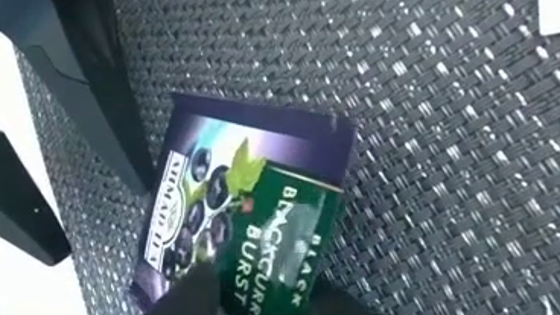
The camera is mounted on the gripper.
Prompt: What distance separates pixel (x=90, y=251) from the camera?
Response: roughly 0.157 metres

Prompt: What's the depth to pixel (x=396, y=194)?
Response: roughly 0.104 metres

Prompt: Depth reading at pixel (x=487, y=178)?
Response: roughly 0.095 metres

